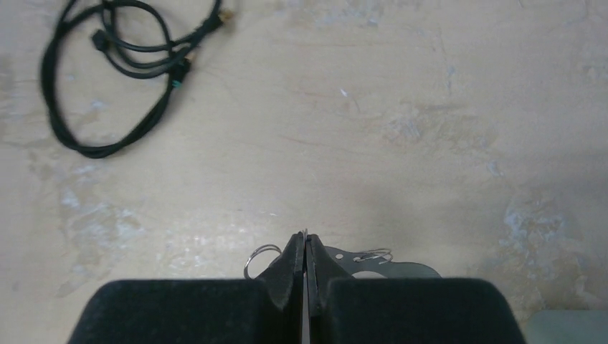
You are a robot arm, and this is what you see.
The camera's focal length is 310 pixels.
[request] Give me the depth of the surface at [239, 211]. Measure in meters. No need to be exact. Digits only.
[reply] 0.28
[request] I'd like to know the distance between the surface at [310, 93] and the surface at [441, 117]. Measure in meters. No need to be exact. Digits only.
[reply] 0.11
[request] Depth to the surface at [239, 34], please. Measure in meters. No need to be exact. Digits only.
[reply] 0.30
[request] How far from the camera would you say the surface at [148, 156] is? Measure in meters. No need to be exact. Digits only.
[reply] 0.31
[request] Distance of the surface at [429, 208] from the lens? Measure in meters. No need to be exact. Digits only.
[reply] 0.25
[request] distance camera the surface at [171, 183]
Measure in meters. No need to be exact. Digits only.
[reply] 0.30
